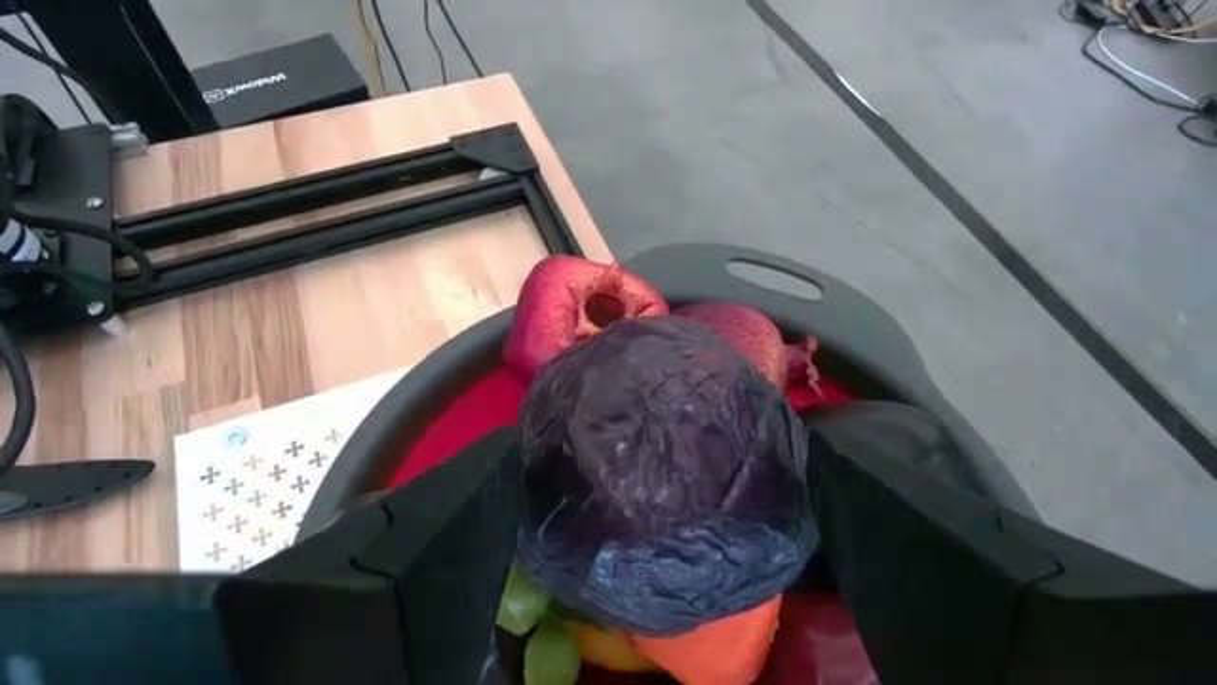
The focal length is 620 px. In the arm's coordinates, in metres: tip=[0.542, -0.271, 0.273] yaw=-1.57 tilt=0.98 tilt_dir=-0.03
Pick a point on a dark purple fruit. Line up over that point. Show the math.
Dark purple fruit: pixel (655, 457)
Where the gripper would land: (669, 451)
Gap right in the image ~ -0.004 m
Gap up in the image ~ -0.006 m
Image right, in the arm's axes = (cos(yaw), sin(yaw)) = (cos(-1.57), sin(-1.57)) = (0.001, -1.000)
Image up, in the arm's axes = (-sin(yaw), cos(yaw)) = (1.000, 0.001)
Move = gap right * image right + gap up * image up = -0.004 * (0.001, -1.000) + (-0.006) * (1.000, 0.001) = (-0.006, 0.004) m
New position = tip + move = (0.542, -0.271) + (-0.006, 0.004) = (0.536, -0.267) m
Length of the move = sqrt((-0.006)**2 + 0.004**2) = 0.007 m
Lined up already (within 0.02 m)? 0.007 < 0.02, so yes
